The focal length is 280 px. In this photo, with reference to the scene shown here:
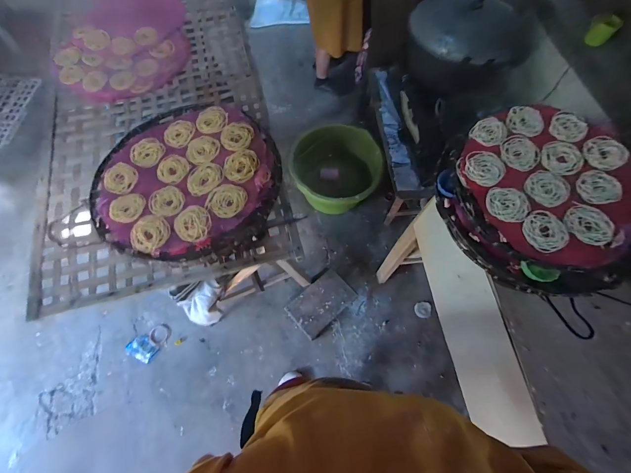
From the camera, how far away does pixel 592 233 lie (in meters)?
0.505

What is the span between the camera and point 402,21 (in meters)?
1.335

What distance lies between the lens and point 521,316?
55.5 centimetres

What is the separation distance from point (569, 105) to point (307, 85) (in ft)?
5.645

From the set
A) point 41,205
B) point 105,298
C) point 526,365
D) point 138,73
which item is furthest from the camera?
point 138,73

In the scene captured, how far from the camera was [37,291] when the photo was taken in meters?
0.612

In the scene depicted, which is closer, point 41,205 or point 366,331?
point 41,205

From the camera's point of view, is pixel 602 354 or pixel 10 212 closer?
pixel 602 354

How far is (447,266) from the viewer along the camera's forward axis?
735 millimetres

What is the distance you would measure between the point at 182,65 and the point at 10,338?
1.634 meters

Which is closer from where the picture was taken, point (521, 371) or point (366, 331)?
point (521, 371)

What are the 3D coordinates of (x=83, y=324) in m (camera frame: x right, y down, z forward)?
(-1.197, 0.455, 1.454)

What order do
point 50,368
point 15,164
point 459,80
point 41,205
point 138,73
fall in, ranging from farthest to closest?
point 15,164 > point 50,368 > point 459,80 > point 138,73 > point 41,205

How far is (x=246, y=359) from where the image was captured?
1.389 m

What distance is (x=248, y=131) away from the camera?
0.634 m

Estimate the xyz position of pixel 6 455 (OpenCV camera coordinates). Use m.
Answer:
(-1.506, 1.070, 1.375)

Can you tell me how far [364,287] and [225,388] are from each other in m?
0.852

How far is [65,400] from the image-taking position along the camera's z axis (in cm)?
135.4

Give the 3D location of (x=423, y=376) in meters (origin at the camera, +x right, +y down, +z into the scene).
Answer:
(0.505, 0.656, 1.319)

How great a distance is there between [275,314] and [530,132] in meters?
1.253

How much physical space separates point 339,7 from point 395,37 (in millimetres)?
379

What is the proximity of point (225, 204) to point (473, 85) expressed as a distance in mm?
1076

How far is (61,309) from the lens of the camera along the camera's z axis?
604 mm
